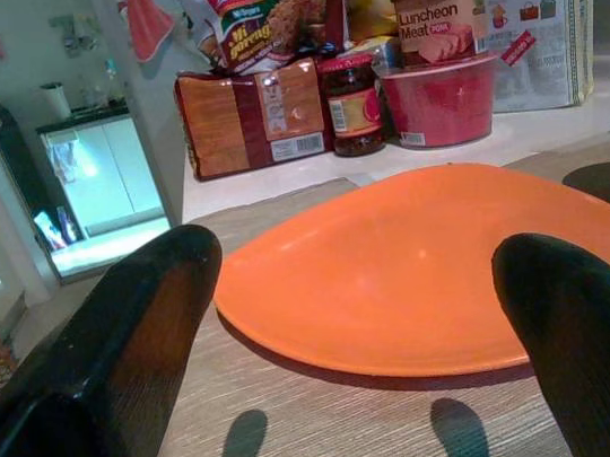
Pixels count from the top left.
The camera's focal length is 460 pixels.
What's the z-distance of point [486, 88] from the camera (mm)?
454
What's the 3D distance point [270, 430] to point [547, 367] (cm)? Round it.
12
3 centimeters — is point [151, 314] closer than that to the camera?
no
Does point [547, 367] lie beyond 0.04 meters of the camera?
yes
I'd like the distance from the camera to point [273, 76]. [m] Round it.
0.51
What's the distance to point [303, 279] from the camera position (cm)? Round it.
26
